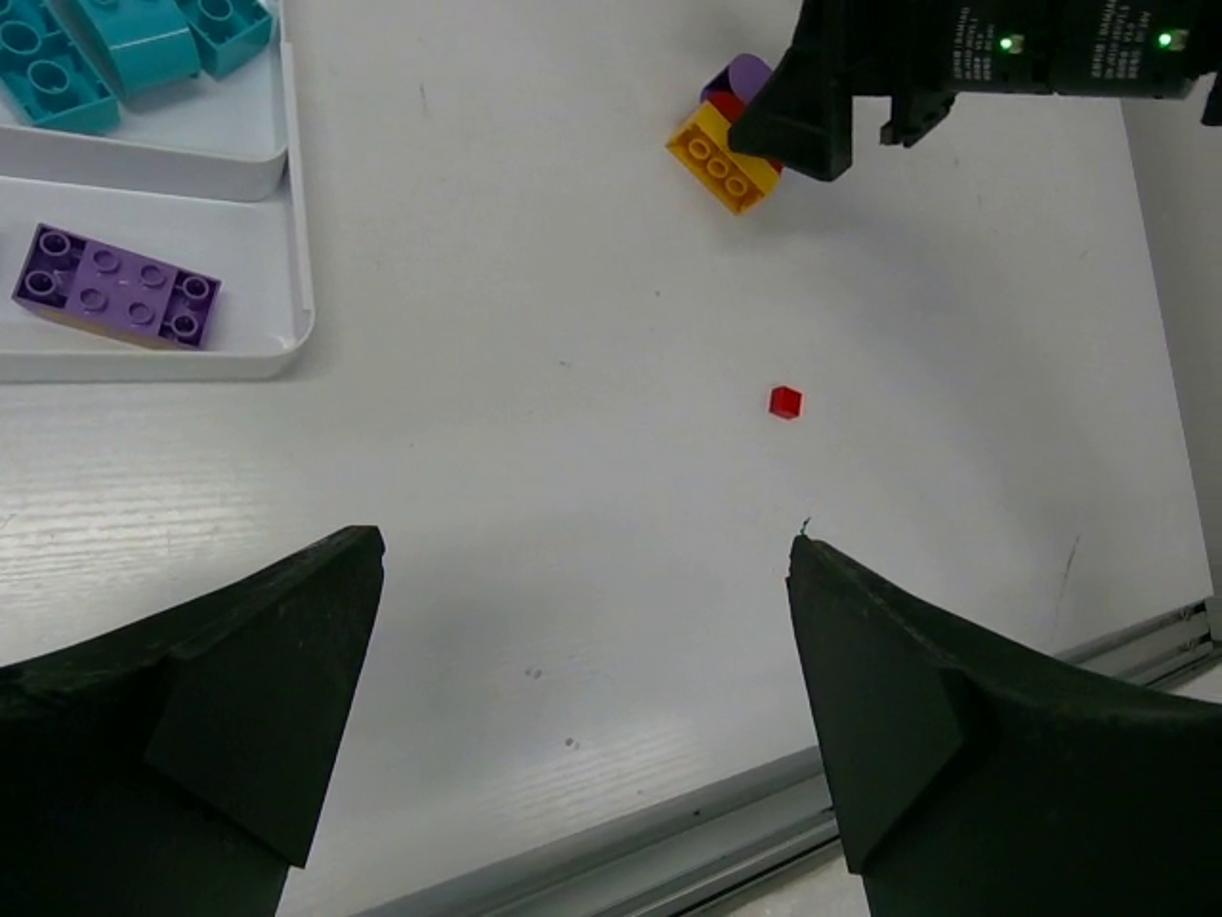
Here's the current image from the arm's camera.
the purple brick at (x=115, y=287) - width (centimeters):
3.4
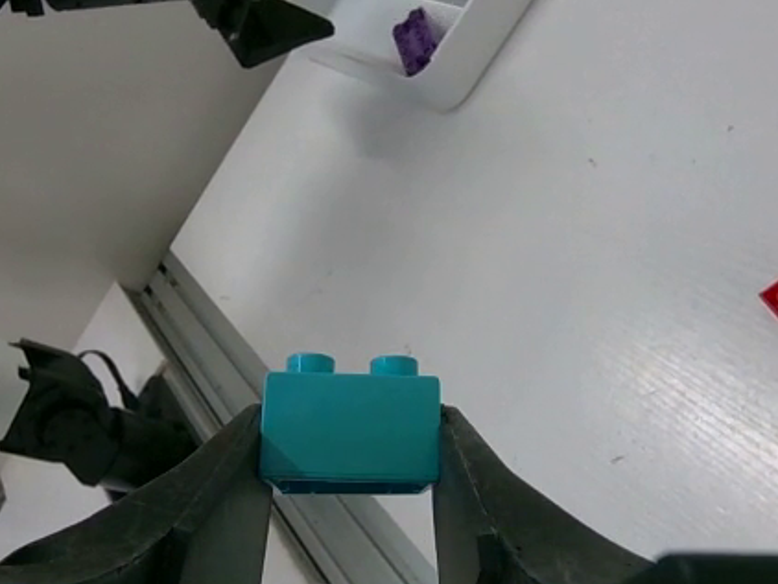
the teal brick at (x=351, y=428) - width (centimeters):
2.1
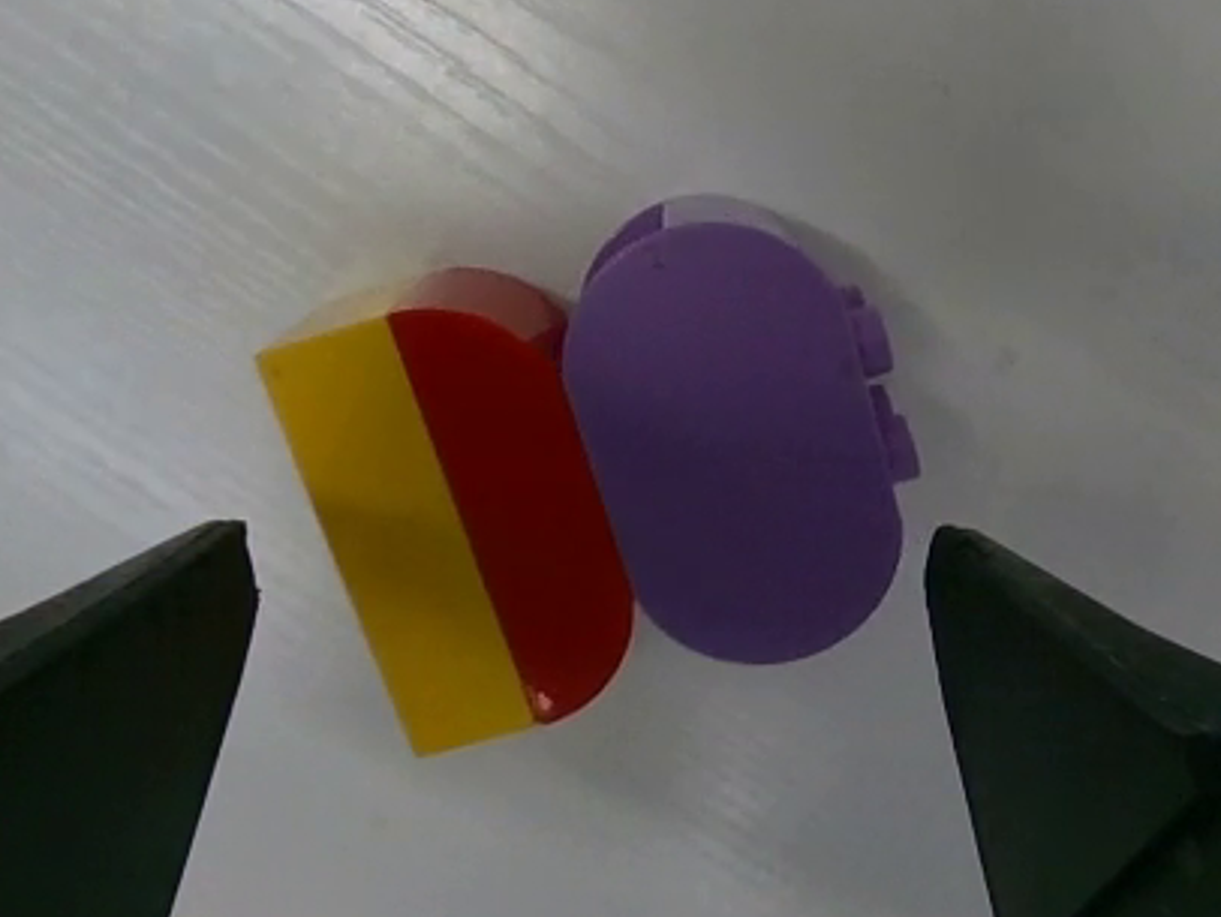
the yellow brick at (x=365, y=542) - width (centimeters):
1.7
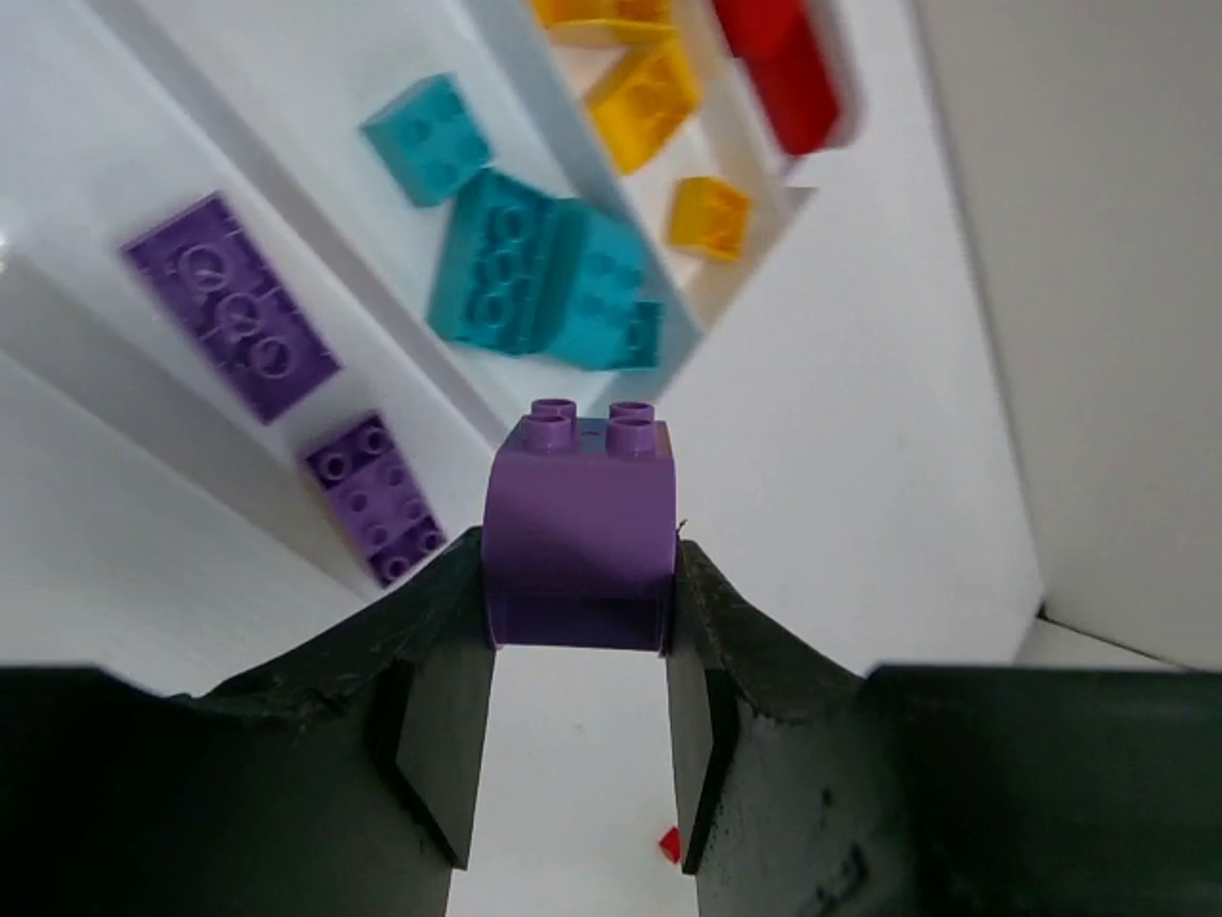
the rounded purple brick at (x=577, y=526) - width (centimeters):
3.2
